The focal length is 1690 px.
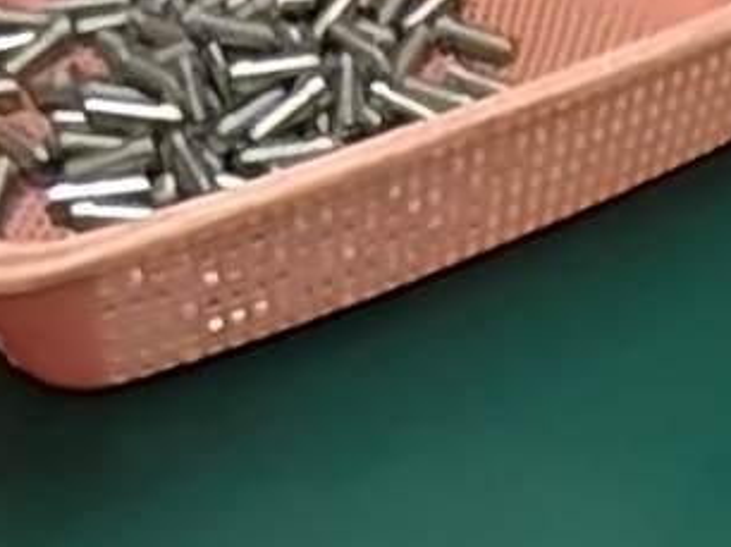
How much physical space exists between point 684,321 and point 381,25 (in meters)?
0.155

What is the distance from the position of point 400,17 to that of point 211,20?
0.061 meters

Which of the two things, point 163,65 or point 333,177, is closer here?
point 333,177

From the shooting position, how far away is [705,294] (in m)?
0.452

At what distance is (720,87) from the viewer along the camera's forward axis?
1.498ft

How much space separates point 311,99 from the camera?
0.498m

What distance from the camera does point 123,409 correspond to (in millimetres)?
441

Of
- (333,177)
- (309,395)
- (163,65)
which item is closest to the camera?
(333,177)

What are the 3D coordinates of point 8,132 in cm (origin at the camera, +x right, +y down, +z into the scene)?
(-10.3, -4.1, 50.3)

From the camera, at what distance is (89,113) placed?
1.619 ft

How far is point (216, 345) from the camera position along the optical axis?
44.1 centimetres

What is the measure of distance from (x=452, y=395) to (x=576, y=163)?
0.233 ft

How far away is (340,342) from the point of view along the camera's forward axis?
1.484ft

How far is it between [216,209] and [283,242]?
32 millimetres

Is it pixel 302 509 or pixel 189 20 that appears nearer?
pixel 302 509

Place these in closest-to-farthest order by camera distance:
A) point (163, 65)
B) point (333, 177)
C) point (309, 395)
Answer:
point (333, 177), point (309, 395), point (163, 65)

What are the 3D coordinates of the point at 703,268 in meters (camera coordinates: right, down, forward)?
(0.092, -0.001, 0.457)

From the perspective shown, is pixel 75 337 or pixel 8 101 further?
pixel 8 101

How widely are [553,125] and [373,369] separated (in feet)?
0.257

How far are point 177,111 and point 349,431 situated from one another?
11.6 cm

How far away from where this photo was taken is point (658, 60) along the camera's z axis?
42.2 centimetres

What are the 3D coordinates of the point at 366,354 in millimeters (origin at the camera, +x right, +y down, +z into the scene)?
(0, 21, 447)

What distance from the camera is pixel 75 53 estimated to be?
0.530 metres
